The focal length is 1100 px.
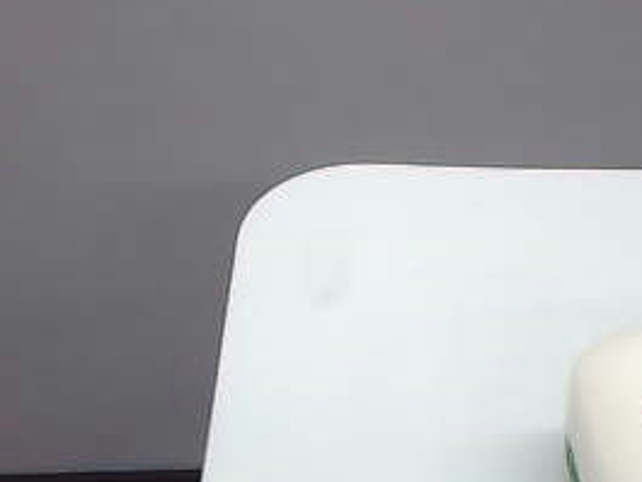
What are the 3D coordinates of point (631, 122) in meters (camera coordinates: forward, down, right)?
(0.868, -0.095, 0.249)

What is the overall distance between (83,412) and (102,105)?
38.9 cm

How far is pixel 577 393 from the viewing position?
1.032 feet

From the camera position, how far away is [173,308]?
1034mm

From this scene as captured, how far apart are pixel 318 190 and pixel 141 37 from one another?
0.396m

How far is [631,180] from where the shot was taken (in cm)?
46.9

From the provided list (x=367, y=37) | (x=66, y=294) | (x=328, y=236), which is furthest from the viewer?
(x=66, y=294)

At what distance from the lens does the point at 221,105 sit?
0.875 meters

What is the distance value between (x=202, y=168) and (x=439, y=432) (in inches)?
22.76

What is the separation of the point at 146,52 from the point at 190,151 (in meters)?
0.098

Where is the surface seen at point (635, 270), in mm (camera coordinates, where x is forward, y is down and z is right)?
(425, 11, 123)

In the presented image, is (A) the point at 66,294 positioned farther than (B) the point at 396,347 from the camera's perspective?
Yes

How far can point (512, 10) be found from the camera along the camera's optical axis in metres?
0.805

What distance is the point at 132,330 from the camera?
3.457 ft

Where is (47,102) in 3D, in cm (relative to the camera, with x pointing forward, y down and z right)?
(87.7, -10.9, -21.4)

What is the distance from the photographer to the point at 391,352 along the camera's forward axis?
0.404 meters

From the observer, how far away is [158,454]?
1179 millimetres

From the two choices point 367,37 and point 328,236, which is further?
point 367,37

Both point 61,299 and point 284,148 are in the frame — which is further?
point 61,299

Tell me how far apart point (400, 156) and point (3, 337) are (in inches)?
16.95

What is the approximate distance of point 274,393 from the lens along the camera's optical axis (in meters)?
0.394

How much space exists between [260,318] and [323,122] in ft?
1.559

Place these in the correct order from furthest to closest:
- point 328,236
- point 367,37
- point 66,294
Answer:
1. point 66,294
2. point 367,37
3. point 328,236
